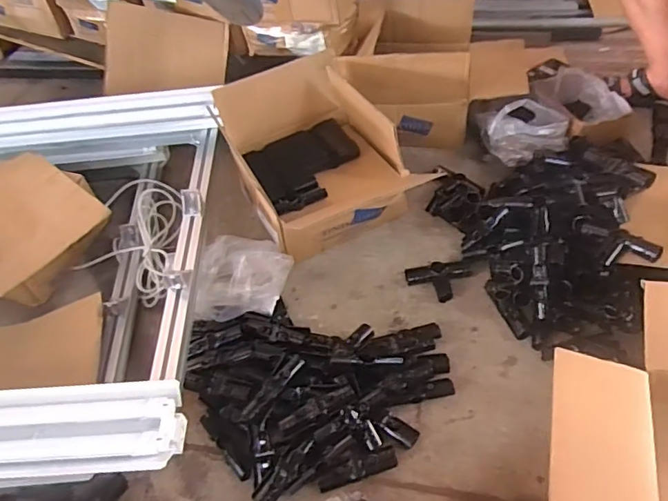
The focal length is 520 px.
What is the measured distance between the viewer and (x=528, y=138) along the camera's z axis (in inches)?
47.53

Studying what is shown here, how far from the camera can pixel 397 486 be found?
82.7cm

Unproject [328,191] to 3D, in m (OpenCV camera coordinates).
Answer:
(-0.013, -0.128, 1.127)

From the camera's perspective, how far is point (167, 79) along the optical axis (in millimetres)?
1497

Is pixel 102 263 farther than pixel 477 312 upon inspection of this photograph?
Yes

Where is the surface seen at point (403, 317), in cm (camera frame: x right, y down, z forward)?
(13.7, 13.3, 102.6)

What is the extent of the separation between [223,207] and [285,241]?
23.4cm

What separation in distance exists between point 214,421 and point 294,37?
0.96m

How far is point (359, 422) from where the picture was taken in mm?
852

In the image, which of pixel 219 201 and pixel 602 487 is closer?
pixel 602 487

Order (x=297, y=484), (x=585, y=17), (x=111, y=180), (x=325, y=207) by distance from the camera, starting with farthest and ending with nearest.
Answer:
1. (x=585, y=17)
2. (x=111, y=180)
3. (x=325, y=207)
4. (x=297, y=484)

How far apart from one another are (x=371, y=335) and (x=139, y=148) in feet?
2.51

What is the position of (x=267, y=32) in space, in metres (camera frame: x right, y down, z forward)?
(-0.171, -0.559, 1.335)

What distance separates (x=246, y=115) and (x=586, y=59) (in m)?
1.09

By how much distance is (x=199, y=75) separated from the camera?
5.073ft

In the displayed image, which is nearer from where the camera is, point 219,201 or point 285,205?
point 285,205

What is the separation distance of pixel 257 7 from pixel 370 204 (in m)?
0.46

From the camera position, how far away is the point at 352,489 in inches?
32.52

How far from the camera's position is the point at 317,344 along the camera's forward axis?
973 millimetres

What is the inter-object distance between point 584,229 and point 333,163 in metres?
0.54

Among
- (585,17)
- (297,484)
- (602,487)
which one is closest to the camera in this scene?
(602,487)

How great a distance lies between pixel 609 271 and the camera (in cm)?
92.3

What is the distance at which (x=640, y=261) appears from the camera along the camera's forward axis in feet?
2.96
